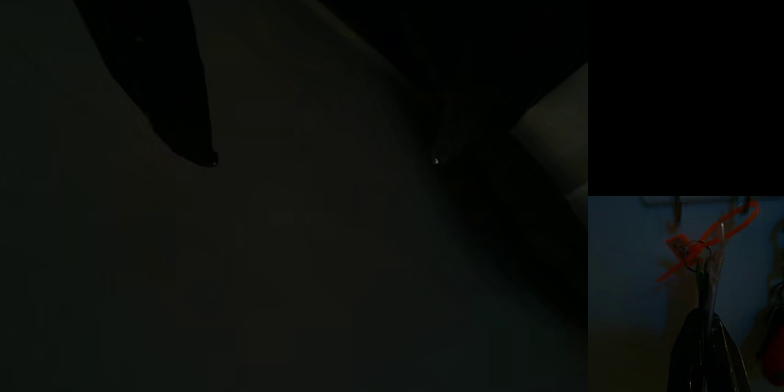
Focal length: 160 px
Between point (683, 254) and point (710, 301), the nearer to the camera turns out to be point (710, 301).
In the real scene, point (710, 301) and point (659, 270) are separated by 4 centimeters, point to point.
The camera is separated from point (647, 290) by 11 centimeters.
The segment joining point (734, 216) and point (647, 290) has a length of 8 centimeters.
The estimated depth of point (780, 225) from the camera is 10 centimeters.
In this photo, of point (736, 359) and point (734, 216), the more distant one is point (734, 216).
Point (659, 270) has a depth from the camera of 11 centimeters.
